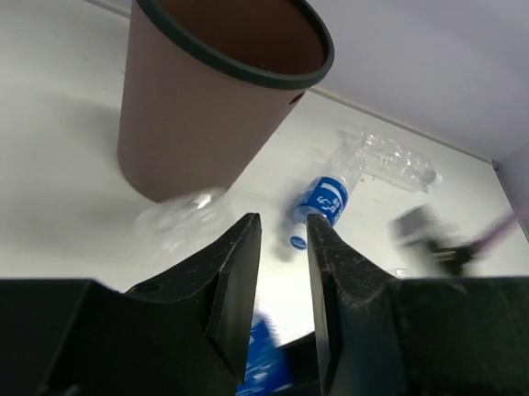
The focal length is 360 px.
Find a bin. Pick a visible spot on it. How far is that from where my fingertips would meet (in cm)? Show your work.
Where the fingertips would meet: at (282, 220), depth ≈ 14.9 cm
Bin: at (184, 112), depth ≈ 31.8 cm
Forward = object depth - fingertip depth = 31.8 - 14.9 = 16.9 cm
Right of the fingertips ≈ -9.4 cm
Down from the fingertips ≈ -7.8 cm
Total distance = √(forward² + right² + down²) = √(16.9² + (-9.4)² + (-7.8)²) = 20.9 cm
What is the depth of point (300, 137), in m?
0.65
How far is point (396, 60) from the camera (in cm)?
75.9
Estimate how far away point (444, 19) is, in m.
0.69
